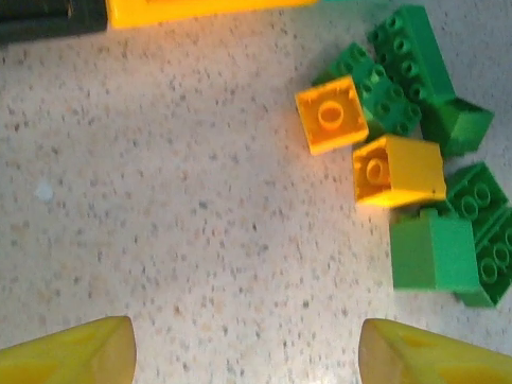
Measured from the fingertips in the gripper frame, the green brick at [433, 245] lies 9.8 cm right, 5.2 cm down and 11.4 cm forward.
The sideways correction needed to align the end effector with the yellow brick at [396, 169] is 8.0 cm right.
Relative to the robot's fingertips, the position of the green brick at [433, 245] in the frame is higher.
